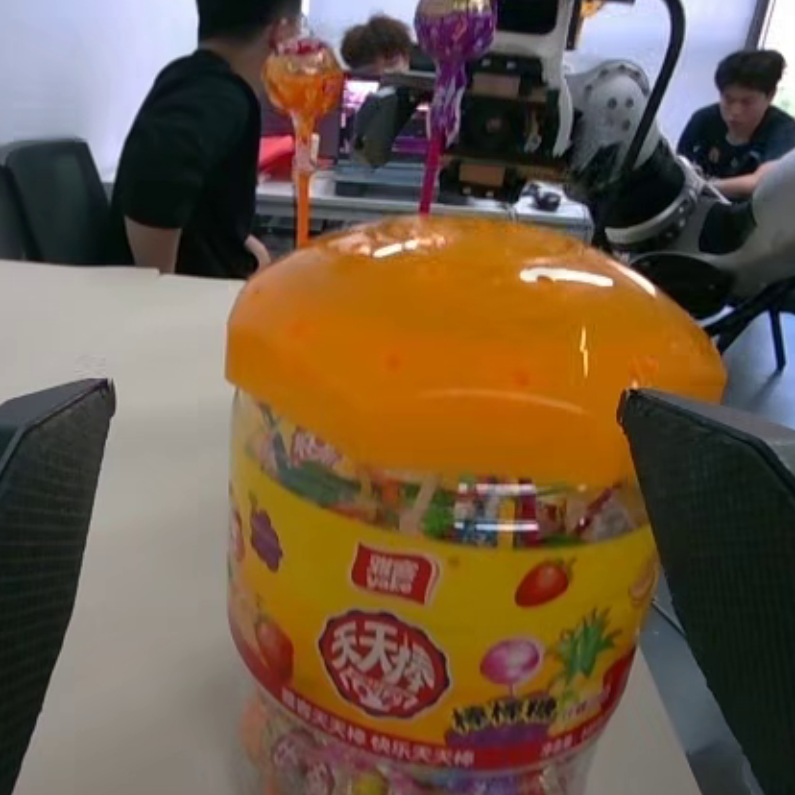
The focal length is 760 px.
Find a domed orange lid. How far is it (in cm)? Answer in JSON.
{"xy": [394, 363], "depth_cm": 16.7}
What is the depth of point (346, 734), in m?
0.20
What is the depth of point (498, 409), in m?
0.16
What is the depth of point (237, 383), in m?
0.20
